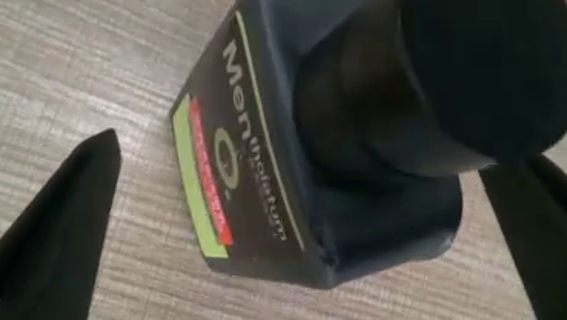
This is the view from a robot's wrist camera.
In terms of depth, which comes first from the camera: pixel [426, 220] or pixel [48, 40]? pixel [426, 220]
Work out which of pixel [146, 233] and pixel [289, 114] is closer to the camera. pixel [289, 114]
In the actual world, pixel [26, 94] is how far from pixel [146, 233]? 6.2cm
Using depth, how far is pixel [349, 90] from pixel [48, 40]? 13.2cm
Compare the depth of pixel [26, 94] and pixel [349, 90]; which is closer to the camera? pixel [349, 90]
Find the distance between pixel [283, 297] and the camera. 18.8cm
